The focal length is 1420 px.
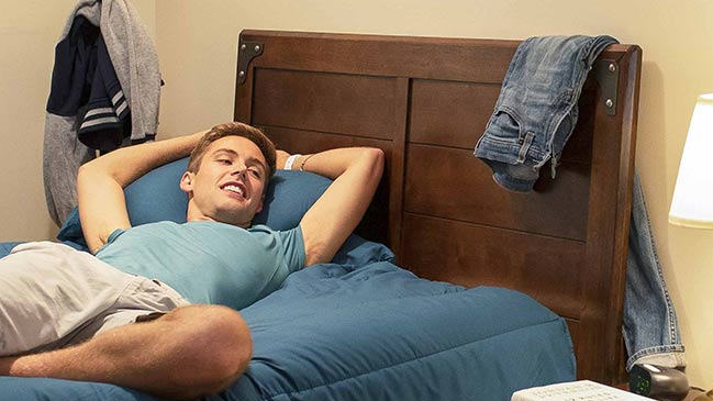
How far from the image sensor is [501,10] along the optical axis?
3.44 m

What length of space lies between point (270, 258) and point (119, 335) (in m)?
0.78

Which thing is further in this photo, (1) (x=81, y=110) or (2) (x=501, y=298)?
(1) (x=81, y=110)

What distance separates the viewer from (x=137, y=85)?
418cm

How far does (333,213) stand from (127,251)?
53 centimetres

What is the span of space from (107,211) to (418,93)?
80 cm

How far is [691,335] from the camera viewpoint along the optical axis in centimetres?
307

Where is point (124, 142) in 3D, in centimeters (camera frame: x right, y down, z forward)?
(-68, -17, 430)

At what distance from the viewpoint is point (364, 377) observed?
8.88 ft

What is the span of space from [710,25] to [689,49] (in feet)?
0.25

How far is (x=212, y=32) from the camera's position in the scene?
4485mm

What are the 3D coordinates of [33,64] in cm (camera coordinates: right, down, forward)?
(-99, -43, 457)

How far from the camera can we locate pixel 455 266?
3.43 metres

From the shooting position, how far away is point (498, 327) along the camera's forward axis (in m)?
2.99

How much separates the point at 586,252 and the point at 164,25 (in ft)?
6.83

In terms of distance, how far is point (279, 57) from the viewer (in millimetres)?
4021

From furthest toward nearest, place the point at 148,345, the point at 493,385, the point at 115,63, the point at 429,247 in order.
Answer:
the point at 115,63, the point at 429,247, the point at 493,385, the point at 148,345

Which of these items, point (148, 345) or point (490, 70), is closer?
point (148, 345)

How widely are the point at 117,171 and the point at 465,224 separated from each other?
906mm

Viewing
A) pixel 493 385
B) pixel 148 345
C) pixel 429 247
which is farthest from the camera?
pixel 429 247

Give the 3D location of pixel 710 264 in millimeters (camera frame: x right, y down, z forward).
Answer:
(760, 138, 3005)

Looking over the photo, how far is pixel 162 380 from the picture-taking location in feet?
7.95

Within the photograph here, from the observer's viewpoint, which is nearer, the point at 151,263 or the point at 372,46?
the point at 151,263
